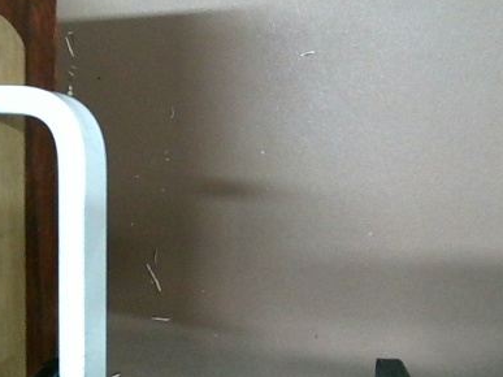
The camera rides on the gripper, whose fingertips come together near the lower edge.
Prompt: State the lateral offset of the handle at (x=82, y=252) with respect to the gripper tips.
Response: 35 millimeters to the left

